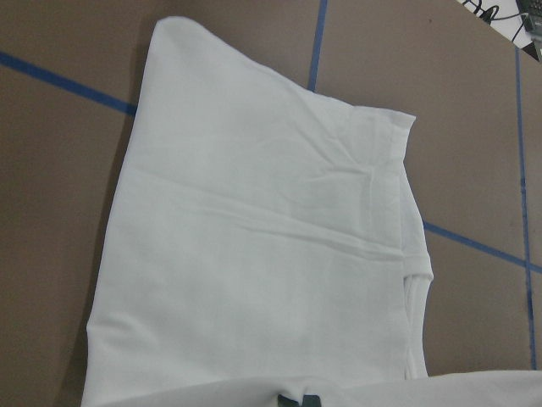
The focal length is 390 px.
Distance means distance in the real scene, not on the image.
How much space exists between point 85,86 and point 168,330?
0.217m

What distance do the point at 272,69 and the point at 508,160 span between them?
417 mm

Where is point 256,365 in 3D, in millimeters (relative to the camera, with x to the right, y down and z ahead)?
(-13, 141, 347)

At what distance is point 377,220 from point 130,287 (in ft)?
0.895

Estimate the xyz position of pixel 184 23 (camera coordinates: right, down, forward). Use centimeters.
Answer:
(-8.7, -18.3, 39.4)

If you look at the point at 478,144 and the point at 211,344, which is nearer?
the point at 211,344

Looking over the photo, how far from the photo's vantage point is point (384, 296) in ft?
1.405

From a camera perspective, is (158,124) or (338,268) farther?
(338,268)

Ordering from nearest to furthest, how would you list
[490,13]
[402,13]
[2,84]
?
[2,84]
[402,13]
[490,13]

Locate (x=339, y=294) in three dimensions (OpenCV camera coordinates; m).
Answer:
(0.069, 0.091, 0.404)

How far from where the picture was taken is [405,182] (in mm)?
486

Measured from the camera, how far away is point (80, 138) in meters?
0.322

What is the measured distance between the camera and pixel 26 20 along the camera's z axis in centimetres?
32.6

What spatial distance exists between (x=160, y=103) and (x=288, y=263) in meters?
0.192

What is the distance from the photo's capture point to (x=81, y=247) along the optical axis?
305 millimetres

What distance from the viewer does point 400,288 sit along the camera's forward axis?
442 millimetres

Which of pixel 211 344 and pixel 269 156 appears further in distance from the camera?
pixel 269 156

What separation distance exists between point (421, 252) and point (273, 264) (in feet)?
0.644

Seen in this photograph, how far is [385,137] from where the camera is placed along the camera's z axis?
48.9 cm

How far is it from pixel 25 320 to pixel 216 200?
0.570 feet

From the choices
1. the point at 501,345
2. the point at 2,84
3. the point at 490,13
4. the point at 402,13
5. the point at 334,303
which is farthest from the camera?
the point at 490,13

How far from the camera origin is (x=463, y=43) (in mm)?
632

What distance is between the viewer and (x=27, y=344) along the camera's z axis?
27.5 centimetres
